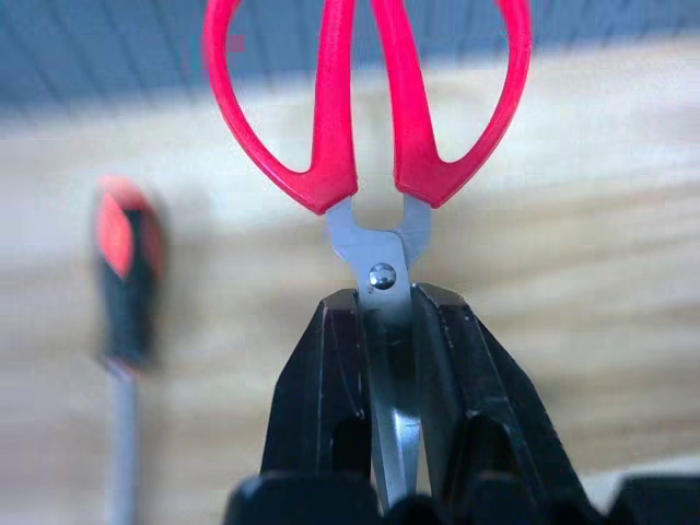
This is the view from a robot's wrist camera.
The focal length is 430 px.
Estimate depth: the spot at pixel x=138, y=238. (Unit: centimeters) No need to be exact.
18 cm
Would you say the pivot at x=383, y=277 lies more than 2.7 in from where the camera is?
yes
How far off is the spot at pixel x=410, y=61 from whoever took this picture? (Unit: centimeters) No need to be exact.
10 cm
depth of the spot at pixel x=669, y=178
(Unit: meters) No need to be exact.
0.22 m
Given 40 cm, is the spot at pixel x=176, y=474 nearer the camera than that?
yes
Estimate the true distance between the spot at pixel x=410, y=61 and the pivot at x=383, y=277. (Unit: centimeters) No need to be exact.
5 cm
